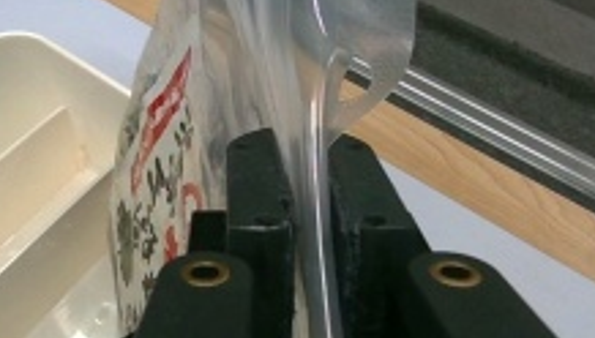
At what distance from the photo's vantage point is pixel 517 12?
4.755ft

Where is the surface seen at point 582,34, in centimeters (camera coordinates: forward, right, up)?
(142.7, 65.7, 31.6)

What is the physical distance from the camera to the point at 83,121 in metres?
0.31

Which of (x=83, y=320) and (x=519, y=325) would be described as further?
(x=83, y=320)

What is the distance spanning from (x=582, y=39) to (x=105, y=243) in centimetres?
138.5

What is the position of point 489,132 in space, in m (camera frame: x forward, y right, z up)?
(1.235, 0.383, 0.076)

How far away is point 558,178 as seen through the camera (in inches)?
47.01

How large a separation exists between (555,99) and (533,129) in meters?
0.11

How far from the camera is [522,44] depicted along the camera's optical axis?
138.9 centimetres

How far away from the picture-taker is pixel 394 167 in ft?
1.26

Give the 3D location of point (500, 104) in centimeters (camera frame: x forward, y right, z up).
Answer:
(128.5, 42.2, 13.6)

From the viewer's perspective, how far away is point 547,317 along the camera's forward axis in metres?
0.34

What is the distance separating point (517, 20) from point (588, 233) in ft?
3.79

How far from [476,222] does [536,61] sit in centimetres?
111.5

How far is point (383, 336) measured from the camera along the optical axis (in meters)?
0.08

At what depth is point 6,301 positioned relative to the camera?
0.855ft

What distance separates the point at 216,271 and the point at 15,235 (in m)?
0.29

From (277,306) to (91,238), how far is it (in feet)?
0.79

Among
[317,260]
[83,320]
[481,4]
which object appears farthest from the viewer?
[481,4]

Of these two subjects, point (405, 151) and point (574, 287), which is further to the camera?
point (405, 151)

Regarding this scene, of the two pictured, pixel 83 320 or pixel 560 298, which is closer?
pixel 83 320

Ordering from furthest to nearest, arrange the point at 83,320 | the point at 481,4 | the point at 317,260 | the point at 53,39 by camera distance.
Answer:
1. the point at 481,4
2. the point at 53,39
3. the point at 83,320
4. the point at 317,260

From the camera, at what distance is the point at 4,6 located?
1.381ft
